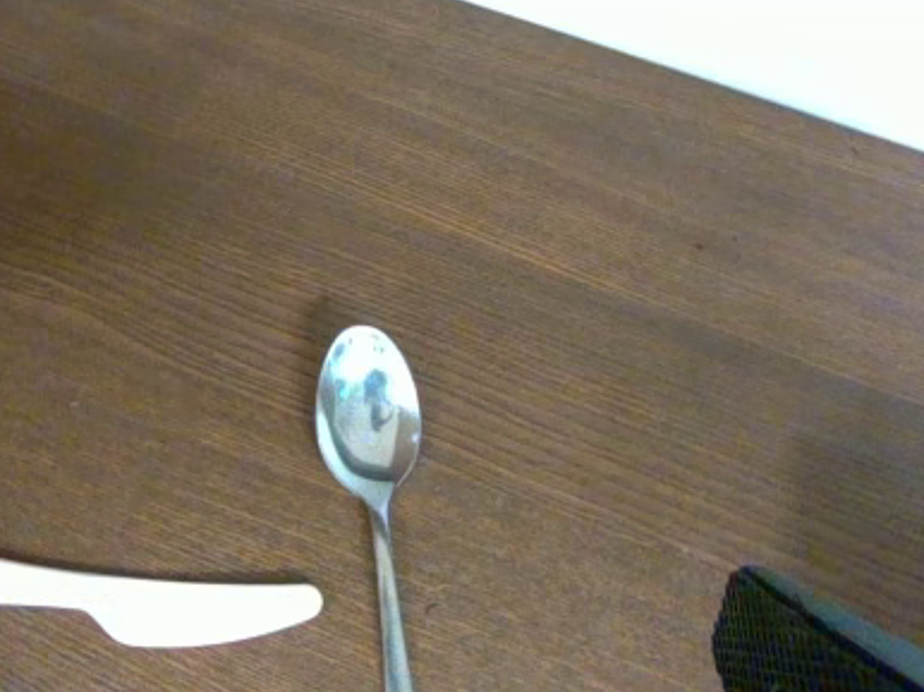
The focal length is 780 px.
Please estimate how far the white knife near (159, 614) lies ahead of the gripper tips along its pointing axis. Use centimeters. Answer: 13.4 centimeters
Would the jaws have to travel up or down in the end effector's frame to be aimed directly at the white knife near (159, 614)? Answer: down
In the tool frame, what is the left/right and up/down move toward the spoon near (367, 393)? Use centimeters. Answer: 0.4 centimeters right and 7.6 centimeters down
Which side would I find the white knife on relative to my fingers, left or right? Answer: left
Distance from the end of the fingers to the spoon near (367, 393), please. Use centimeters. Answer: 20.1 centimeters
